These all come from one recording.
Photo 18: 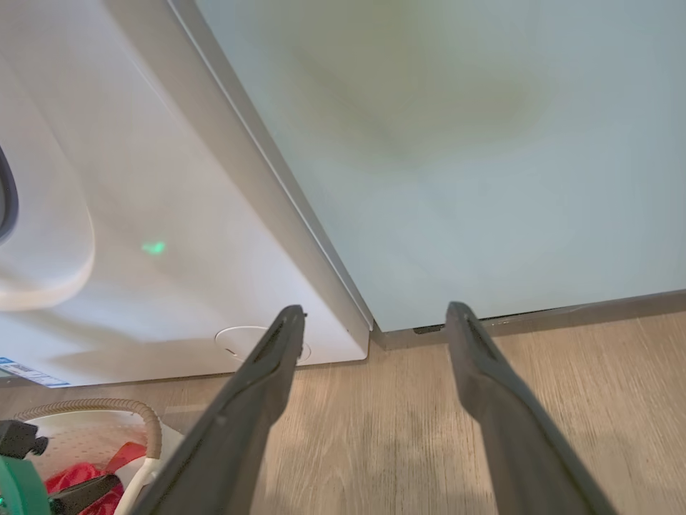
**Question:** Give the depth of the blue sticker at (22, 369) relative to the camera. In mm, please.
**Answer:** 567 mm or so.

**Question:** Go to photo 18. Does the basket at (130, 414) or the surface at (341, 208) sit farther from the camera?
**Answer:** The basket at (130, 414).

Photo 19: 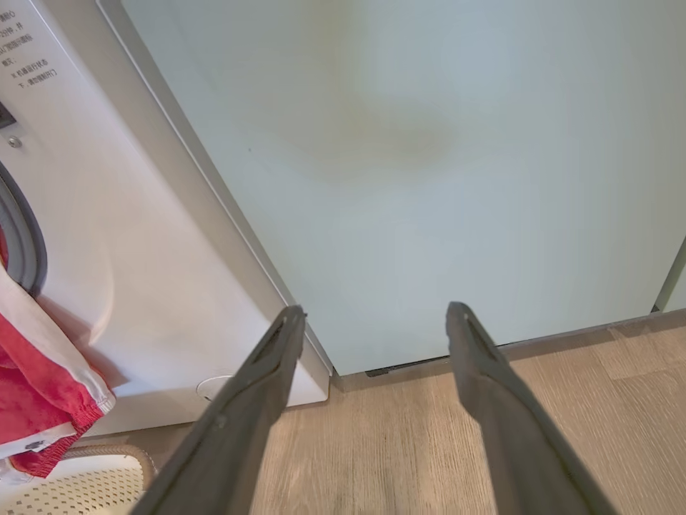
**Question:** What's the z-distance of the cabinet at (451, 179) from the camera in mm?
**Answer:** Around 275 mm.

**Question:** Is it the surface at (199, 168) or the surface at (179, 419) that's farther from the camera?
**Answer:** The surface at (179, 419) sits farther back.

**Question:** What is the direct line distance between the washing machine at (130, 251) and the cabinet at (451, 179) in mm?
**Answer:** Estimated: 282 mm.

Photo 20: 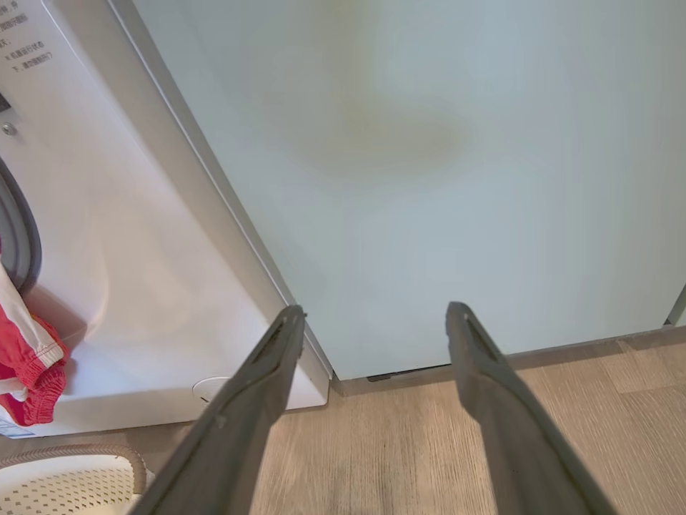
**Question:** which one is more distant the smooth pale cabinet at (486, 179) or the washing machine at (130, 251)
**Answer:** The washing machine is more distant.

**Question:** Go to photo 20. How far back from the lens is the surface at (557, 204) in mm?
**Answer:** Its depth is about 272 mm.

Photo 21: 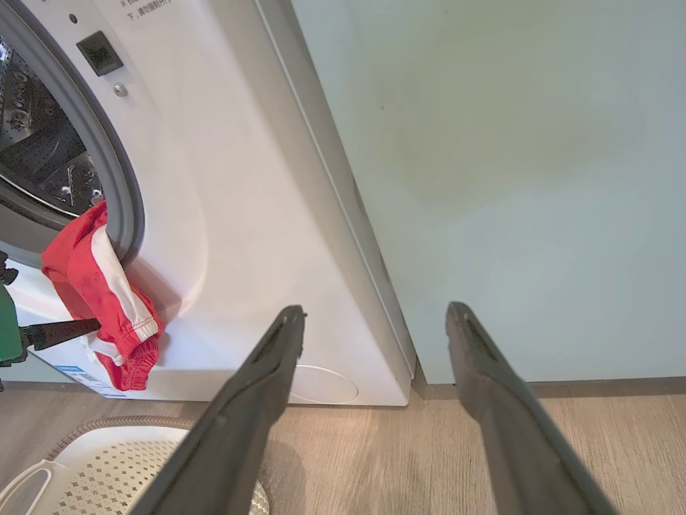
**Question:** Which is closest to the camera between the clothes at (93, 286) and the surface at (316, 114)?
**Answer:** The surface at (316, 114) is the nearer one.

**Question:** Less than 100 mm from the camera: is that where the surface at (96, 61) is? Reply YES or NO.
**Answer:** NO

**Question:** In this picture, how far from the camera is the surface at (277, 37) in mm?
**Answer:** Approximately 195 mm.

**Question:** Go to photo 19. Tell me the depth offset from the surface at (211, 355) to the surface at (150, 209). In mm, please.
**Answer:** Estimated -142 mm.

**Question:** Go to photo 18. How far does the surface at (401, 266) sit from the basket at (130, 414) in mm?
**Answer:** That's roughly 309 mm.

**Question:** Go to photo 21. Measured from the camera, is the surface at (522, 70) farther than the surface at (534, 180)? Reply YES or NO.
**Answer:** NO

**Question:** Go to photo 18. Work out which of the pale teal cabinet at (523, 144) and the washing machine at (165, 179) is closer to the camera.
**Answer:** The pale teal cabinet, it seems.

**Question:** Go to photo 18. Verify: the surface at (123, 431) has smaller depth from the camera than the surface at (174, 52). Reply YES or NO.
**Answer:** NO

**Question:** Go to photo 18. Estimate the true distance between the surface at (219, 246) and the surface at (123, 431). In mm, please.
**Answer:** 282 mm or so.

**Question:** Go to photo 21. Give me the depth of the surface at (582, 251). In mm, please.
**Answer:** Close to 238 mm.

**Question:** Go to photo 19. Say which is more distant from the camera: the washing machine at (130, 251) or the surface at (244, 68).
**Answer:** The washing machine at (130, 251), I'd say.

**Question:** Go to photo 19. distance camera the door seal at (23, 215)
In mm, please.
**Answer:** Around 317 mm.

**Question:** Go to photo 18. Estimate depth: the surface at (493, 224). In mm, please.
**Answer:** It's 244 mm away.

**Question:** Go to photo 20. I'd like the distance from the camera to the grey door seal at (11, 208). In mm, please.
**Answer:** Close to 305 mm.

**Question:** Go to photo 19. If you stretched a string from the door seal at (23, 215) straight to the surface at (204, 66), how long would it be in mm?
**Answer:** 231 mm

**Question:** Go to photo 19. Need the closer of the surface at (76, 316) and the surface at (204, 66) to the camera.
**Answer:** the surface at (204, 66)

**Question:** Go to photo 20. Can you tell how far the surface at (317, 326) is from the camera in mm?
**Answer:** The surface at (317, 326) sits about 381 mm away.

